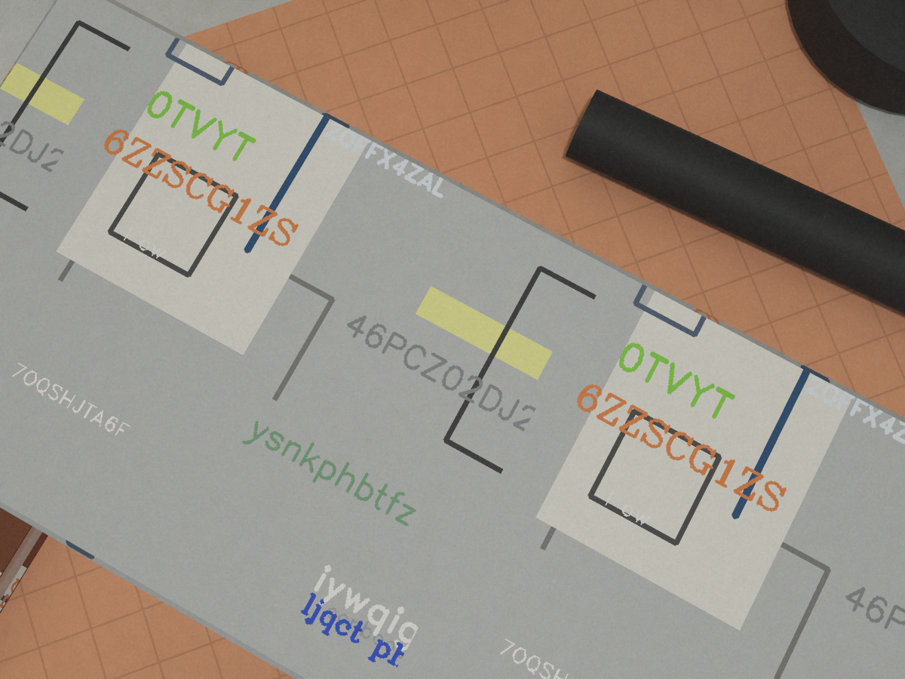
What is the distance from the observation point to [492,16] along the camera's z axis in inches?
13.66

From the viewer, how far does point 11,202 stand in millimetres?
119

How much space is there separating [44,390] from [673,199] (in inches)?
9.68

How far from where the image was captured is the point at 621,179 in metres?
0.324

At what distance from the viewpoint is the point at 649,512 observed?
0.113 meters

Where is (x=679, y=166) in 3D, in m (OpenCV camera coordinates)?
(0.075, -0.057, 0.312)

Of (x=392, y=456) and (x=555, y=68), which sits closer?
(x=392, y=456)

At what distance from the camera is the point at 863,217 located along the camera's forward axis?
311 millimetres

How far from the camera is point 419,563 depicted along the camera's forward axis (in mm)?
112

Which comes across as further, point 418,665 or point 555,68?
point 555,68

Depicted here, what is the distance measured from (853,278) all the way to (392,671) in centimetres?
25.4

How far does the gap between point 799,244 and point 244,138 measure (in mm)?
239

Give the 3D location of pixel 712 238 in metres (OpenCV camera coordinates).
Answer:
(0.092, -0.036, 0.334)

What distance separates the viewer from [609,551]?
0.368ft

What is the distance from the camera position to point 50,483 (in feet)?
0.372

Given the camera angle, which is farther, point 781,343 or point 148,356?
point 781,343

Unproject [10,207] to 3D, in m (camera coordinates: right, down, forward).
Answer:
(-0.056, -0.017, 0.118)

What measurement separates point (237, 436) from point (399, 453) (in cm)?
2.0

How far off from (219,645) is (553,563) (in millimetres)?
232

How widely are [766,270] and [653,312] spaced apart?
0.766 feet

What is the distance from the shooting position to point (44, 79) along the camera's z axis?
4.77 inches
